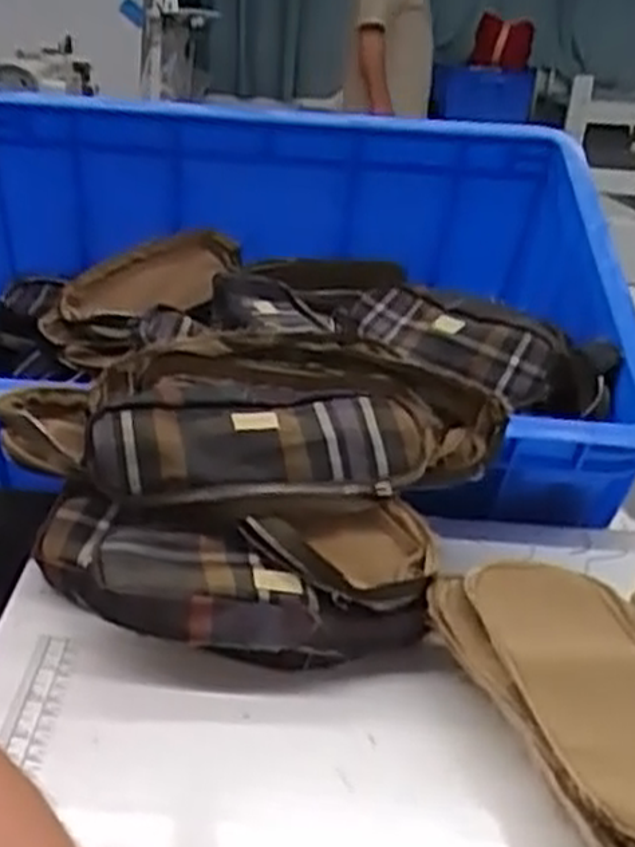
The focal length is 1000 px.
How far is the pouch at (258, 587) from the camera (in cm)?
52.2
